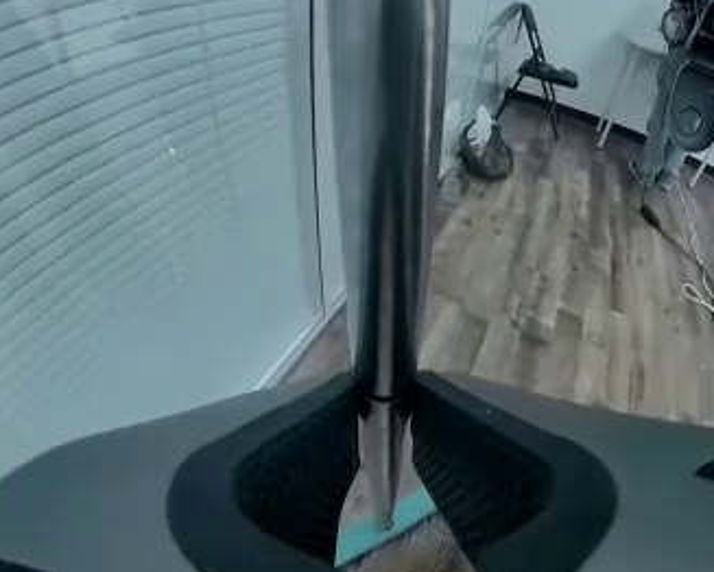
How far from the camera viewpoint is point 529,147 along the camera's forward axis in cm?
155.7

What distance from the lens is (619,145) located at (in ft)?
5.497

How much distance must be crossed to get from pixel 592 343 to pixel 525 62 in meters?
1.650

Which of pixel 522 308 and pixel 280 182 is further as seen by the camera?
pixel 522 308

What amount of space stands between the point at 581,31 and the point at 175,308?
8.329ft

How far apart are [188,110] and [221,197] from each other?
134 mm

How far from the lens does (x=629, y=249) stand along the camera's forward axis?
1077 millimetres

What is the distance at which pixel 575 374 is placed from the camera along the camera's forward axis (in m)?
0.791

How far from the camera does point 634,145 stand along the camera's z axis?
1.699m

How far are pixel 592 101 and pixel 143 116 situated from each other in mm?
2584

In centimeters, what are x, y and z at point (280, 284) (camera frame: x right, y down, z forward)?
(-15.4, 0.0, 66.5)

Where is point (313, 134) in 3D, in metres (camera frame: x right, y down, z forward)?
(-0.077, -0.253, 0.514)

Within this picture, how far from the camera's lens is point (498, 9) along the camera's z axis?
3.387 feet

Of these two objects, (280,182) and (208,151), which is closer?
(208,151)

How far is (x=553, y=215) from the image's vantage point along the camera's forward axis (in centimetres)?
119.6

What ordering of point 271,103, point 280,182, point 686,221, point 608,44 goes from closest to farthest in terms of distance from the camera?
point 271,103
point 280,182
point 686,221
point 608,44

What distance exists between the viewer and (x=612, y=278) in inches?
38.94

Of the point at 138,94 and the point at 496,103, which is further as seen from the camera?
the point at 496,103

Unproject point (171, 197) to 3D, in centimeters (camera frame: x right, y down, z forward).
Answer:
(-21.9, -9.6, 35.2)

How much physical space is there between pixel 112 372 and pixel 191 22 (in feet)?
1.428

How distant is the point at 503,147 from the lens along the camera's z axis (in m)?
1.314

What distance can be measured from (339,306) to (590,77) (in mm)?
2258

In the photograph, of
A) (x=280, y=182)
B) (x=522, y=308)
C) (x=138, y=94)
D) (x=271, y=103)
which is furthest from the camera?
(x=522, y=308)
